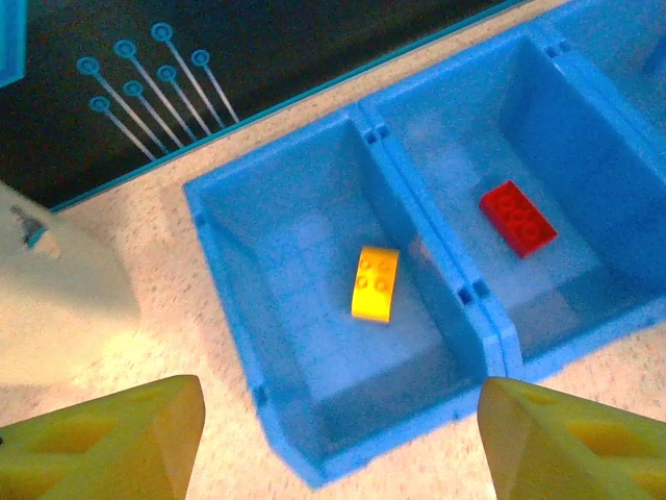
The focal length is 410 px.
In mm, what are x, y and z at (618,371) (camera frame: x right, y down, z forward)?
(229, 98, 321)

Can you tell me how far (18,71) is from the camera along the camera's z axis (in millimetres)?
345

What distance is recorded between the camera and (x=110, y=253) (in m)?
0.421

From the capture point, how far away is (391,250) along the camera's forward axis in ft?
1.256

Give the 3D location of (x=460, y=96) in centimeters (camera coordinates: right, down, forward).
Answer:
(11.2, -13.4, 35.4)

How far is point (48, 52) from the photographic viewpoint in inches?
13.43

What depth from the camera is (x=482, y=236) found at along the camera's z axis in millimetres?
374

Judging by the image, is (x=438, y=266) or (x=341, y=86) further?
(x=341, y=86)

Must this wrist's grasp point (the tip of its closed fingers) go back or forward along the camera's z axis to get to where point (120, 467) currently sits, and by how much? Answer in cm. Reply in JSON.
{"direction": "back", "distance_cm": 3.2}

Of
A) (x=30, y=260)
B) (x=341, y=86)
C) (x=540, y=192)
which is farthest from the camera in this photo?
(x=341, y=86)

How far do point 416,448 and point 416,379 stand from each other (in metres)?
0.053

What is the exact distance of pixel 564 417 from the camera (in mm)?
69

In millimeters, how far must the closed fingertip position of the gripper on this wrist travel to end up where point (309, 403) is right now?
264

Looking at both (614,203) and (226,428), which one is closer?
(614,203)

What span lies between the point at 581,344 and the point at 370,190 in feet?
0.657

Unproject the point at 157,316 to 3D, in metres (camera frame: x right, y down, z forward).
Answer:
(-0.175, 0.067, 0.403)

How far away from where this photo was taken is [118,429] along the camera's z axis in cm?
6.6

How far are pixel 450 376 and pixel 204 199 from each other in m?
0.247

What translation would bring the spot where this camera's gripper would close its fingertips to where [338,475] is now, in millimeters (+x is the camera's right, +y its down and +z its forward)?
(3, 120, 181)

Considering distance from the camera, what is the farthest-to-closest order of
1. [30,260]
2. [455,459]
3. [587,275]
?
1. [587,275]
2. [455,459]
3. [30,260]

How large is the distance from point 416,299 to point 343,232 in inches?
3.74

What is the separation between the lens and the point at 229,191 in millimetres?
329

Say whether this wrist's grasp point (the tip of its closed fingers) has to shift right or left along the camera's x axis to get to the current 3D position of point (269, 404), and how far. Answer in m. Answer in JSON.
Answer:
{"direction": "left", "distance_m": 0.041}

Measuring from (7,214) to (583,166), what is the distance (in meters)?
0.436

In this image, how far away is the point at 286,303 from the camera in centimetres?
38.2

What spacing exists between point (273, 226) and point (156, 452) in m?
0.337

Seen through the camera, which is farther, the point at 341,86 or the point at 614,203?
the point at 341,86
